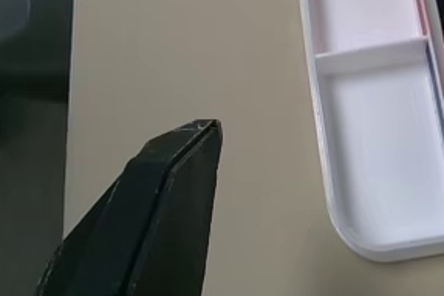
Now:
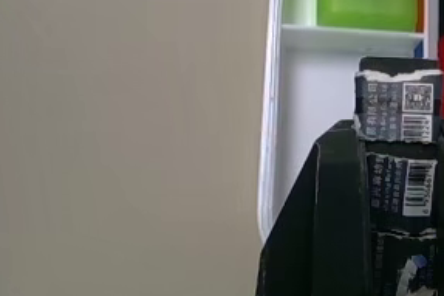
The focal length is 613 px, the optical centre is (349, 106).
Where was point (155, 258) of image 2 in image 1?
[253, 256]
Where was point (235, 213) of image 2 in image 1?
[310, 210]
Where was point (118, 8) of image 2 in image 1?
[193, 74]
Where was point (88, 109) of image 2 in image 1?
hidden
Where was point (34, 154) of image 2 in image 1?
hidden
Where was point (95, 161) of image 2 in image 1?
hidden
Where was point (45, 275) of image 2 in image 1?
hidden
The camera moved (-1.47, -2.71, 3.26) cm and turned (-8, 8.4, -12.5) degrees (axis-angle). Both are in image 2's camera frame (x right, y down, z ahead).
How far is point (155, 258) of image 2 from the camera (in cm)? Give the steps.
Match in image 1: (253, 256)
Lens distortion: small
Corrected for the turn = (253, 256) rotated by (8, -8.4, 12.5) degrees = (140, 138)
Disparity in y = 138 - 258 = -120 px
Pixels from centre = 138 - 106 = 32 px
Depth = (focal length × move down - pixels from centre × move ahead) / disparity = (613 × (-2.71) - 32 × 3.26) / (-120) = (-1661.23 - 104.32) / (-120) = -1765.55 / (-120) = 14.7 cm
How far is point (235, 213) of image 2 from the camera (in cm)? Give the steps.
Match in image 1: (310, 210)
Lens distortion: small
Corrected for the turn = (310, 210) rotated by (8, -8.4, 12.5) degrees = (207, 104)
Disparity in y = 104 - 213 = -109 px
Pixels from centre = 104 - 106 = -2 px
Depth = (focal length × move down - pixels from centre × move ahead) / disparity = (613 × (-2.71) - (-2) × 3.26) / (-109) = (-1661.23 - (-6.52)) / (-109) = -1654.71 / (-109) = 15.2 cm
